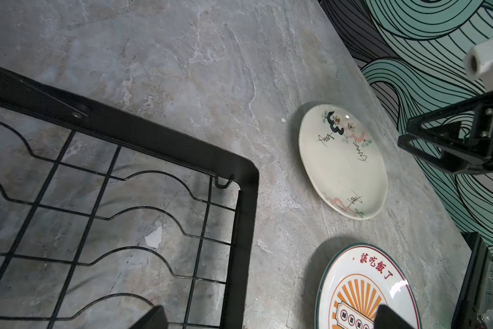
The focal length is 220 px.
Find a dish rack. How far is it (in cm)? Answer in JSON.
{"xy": [68, 115], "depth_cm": 17.3}
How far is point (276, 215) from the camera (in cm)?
29.1
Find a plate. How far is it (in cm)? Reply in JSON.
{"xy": [339, 151], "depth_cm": 38.6}
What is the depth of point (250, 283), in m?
0.247
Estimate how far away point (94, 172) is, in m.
0.184
